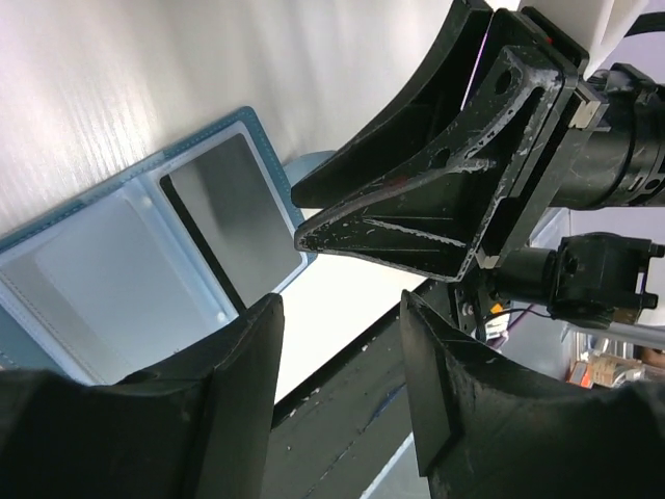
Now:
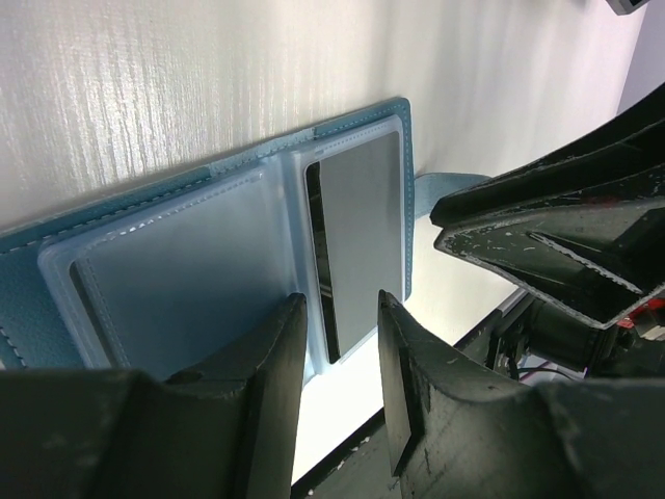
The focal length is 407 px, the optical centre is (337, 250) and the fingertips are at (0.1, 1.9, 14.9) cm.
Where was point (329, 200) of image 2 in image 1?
[190, 199]
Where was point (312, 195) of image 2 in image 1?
[172, 199]
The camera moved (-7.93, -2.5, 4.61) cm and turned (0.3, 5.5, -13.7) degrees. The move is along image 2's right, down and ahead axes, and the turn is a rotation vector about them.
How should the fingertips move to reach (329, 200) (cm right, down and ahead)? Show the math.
Same point in image 1: (190, 199)
Lens distortion: small
Corrected for the turn = (190, 199) rotated by (-0.3, -5.5, 13.7) degrees = (162, 160)
Parallax in x = 162 - 329 = -167 px
Pixels from centre = 162 - 337 = -175 px
Depth = (focal length × move right - pixels from centre × move ahead) / parallax = (407 × (-7.93) - (-175) × 4.61) / (-167) = (-3227.51 - (-806.75)) / (-167) = -2420.76 / (-167) = 14.5 cm
Right of the camera = (x - centre x) × depth / focal length = (329 - 337) × 14.5 / 407 = -0.3 cm
Down from the camera = (y - centre y) × depth / focal length = (200 - 250) × 14.5 / 407 = -1.8 cm
Offset = (right, down, depth) - fingertips = (-0.3, -1.8, 14.5) - (0.1, 1.9, 14.9) = (-0.4, -3.7, -0.4) cm
Between the fingers? no
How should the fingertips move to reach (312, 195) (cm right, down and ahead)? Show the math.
Same point in image 1: (172, 199)
Lens distortion: small
Corrected for the turn = (172, 199) rotated by (-0.3, -5.5, 13.7) degrees = (143, 155)
Parallax in x = 143 - 312 = -169 px
Pixels from centre = 143 - 337 = -194 px
Depth = (focal length × move right - pixels from centre × move ahead) / parallax = (407 × (-7.93) - (-194) × 4.61) / (-169) = (-3227.51 - (-894.34)) / (-169) = -2333.17 / (-169) = 13.8 cm
Right of the camera = (x - centre x) × depth / focal length = (312 - 337) × 13.8 / 407 = -0.8 cm
Down from the camera = (y - centre y) × depth / focal length = (195 - 250) × 13.8 / 407 = -1.9 cm
Offset = (right, down, depth) - fingertips = (-0.8, -1.9, 13.8) - (0.1, 1.9, 14.9) = (-0.9, -3.8, -1.1) cm
Between the fingers? no
